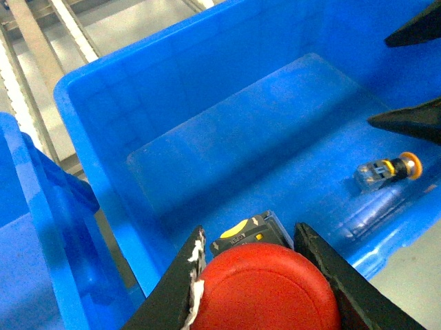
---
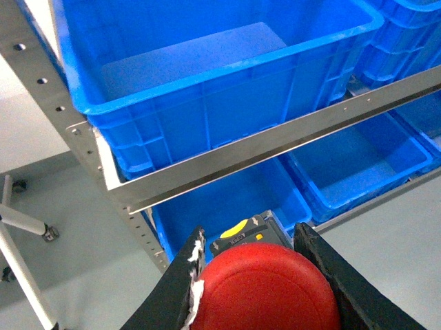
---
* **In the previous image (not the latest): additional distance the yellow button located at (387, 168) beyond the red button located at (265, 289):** 29.2 cm.
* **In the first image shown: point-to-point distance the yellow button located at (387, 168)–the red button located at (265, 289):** 35.5 cm.
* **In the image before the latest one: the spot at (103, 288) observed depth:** 23.1 cm.
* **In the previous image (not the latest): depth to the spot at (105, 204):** 22.6 cm.
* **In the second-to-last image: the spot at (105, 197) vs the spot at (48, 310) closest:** The spot at (105, 197).
